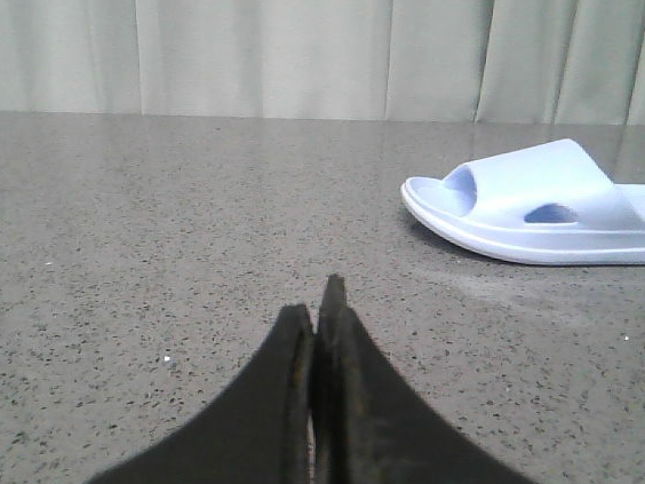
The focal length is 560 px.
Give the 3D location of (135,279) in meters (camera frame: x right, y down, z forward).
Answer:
(-0.110, 0.022, 0.333)

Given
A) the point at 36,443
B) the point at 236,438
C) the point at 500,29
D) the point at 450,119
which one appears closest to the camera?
the point at 236,438

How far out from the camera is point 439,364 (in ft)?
0.87

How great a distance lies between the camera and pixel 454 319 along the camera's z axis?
299mm

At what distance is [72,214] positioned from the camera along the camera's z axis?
424mm

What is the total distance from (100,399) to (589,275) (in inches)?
11.18

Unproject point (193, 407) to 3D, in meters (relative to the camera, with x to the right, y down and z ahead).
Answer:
(-0.053, 0.068, 0.235)

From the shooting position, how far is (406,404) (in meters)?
0.08

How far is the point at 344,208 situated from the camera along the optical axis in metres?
0.44

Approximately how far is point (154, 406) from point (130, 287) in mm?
106

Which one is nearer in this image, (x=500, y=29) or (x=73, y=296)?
(x=73, y=296)

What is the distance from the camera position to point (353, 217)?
1.401 feet

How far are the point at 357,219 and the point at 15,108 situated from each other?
0.55 m

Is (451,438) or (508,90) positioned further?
(508,90)

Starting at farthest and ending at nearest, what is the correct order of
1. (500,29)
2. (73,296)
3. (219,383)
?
(500,29) → (73,296) → (219,383)

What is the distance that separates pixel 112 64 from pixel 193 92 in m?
0.10

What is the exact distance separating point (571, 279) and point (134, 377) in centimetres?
25.4

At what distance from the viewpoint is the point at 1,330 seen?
28.5 centimetres

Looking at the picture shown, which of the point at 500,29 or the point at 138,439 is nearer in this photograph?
the point at 138,439

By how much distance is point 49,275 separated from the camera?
0.34 m

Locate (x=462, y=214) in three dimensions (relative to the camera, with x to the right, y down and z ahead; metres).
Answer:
(0.097, -0.019, 0.389)

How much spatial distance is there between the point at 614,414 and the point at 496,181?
18.2 centimetres

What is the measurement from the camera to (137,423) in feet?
0.75
